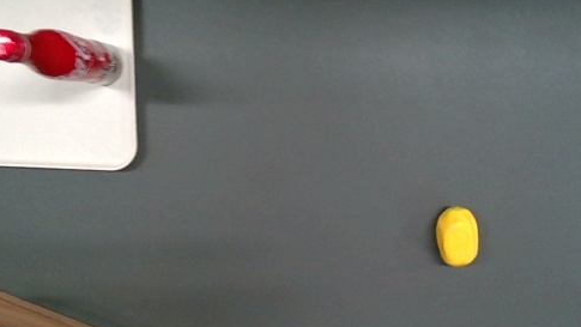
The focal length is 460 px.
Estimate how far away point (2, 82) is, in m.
0.589
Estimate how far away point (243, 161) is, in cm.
61.0
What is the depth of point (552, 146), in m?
0.608
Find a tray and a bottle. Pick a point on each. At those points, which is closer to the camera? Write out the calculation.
Tray: at (6, 115), depth ≈ 59.7 cm
Bottle: at (60, 55), depth ≈ 46.4 cm
Depths: 46.4 < 59.7
Answer: bottle
